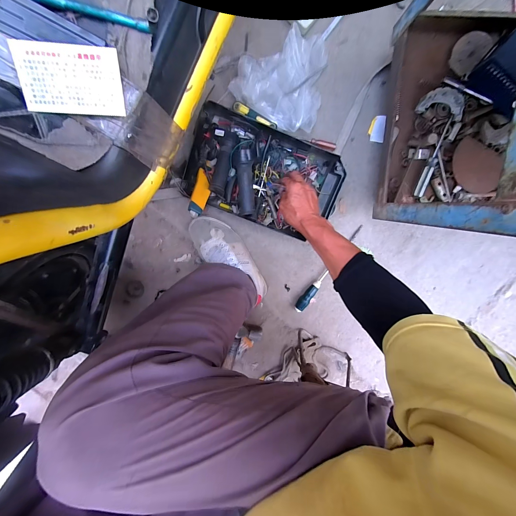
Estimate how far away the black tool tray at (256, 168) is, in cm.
58.2
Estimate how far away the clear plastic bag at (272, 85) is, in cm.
54.8
